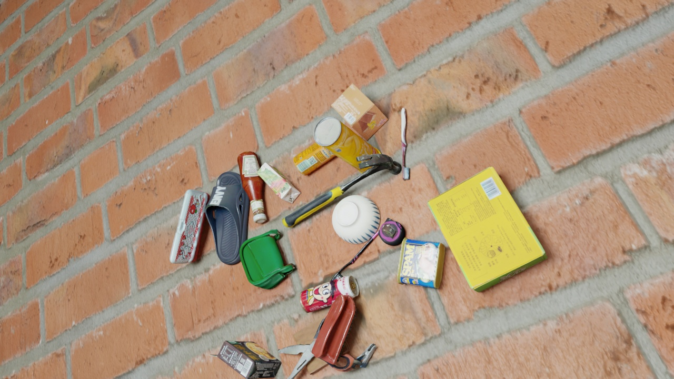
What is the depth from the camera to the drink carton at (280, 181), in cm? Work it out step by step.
Edge pixels: (260, 167), (295, 200)
Actual size across the view ≈ 12.7 cm
Apparent size = √((295 − 260)² + (200 − 167)²) = 48 px
Focal length ≈ 480 px
Depth = focal length × actual size ÷ apparent size = 480 × 12.7 ÷ 48 = 127.0 cm
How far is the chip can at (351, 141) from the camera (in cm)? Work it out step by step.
Edge pixels: (314, 130), (367, 169)
Actual size across the view ≈ 15.1 cm
Apparent size = √((367 − 314)² + (169 − 130)²) = 66 px
Depth = focal length × actual size ÷ apparent size = 480 × 15.1 ÷ 66 = 109.8 cm
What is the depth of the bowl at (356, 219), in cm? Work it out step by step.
Edge pixels: (356, 195), (356, 244)
Actual size across the view ≈ 11.6 cm
Apparent size = 244 − 195 = 49 px
Depth = focal length × actual size ÷ apparent size = 480 × 11.6 ÷ 49 = 113.6 cm
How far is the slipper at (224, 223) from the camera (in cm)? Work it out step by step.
Edge pixels: (230, 171), (224, 263)
Actual size across the view ≈ 25.1 cm
Apparent size = √((230 − 224)² + (263 − 171)²) = 92 px
Depth = focal length × actual size ÷ apparent size = 480 × 25.1 ÷ 92 = 131.0 cm
